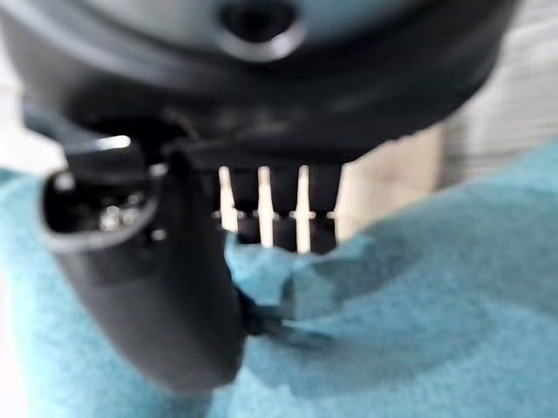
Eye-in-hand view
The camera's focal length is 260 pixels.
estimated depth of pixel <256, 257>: 0.14 m
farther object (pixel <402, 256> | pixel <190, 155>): pixel <402, 256>
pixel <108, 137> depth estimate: 0.06 m
